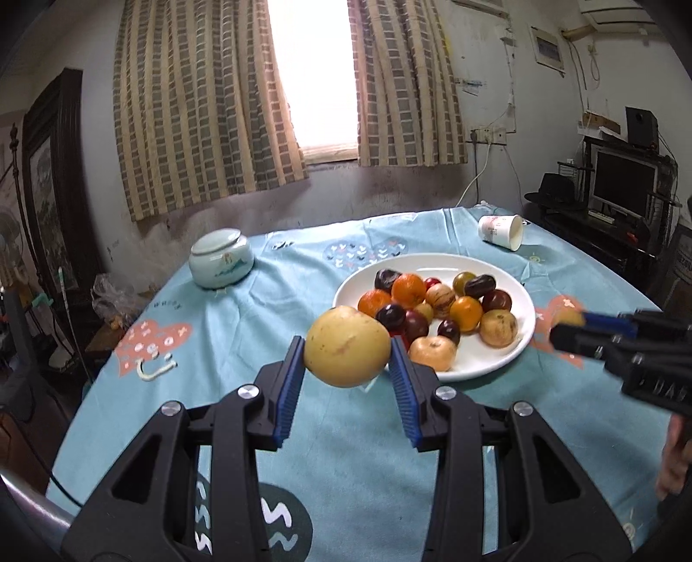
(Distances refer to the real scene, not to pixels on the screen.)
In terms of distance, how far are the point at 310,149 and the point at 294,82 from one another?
307 mm

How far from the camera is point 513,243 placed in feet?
1.504

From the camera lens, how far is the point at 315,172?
1.052 metres

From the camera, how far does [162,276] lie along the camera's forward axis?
1.141 metres

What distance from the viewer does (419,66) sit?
72.4 centimetres

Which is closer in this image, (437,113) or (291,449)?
(291,449)

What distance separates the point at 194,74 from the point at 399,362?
1.212 m

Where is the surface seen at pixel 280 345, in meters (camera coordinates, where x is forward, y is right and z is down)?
(0.316, -0.082, 0.089)

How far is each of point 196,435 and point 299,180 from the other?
1105 millimetres

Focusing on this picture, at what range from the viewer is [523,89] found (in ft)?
2.911

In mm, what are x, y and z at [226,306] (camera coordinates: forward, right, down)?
(409, -198, 54)

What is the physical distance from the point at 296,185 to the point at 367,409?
1008 mm

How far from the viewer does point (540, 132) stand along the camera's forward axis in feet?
3.234

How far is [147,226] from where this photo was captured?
3.397ft

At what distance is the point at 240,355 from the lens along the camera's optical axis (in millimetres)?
305

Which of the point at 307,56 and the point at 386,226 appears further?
the point at 307,56
